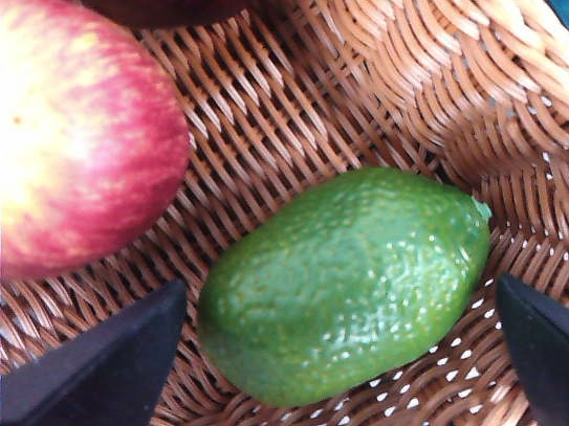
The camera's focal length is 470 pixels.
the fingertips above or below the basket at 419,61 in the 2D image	below
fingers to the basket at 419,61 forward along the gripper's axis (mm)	36
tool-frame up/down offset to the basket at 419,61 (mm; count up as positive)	+54
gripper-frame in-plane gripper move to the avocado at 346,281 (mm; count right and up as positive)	+0, +6
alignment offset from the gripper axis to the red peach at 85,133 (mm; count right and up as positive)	-59, +42
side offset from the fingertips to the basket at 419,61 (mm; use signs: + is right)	+21
